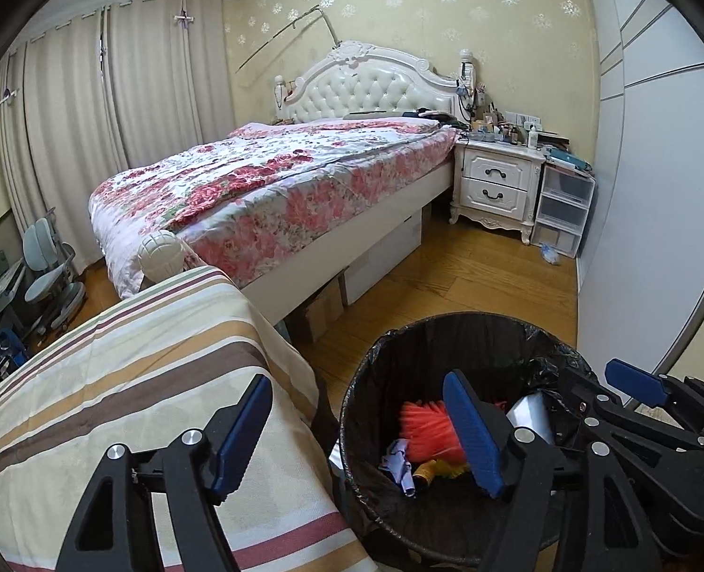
[INFO] the blue-white scrap at x=549, y=254 distance to camera (centimetres): 135
[INFO] greater camera distance (the lilac wrapper at x=401, y=464, the white nightstand at x=495, y=181): white nightstand
[INFO] the surface at x=257, y=97 farther than the floral bed at x=283, y=186 by (centimetres): 187
[INFO] camera range to the surface at x=489, y=272 (centimetres): 130
[INFO] true distance the white nightstand at x=495, y=181 to the lilac wrapper at x=401, y=464 (centimetres): 159
[INFO] deeper object, the surface at x=531, y=307 vs the surface at x=161, y=288: surface at x=531, y=307
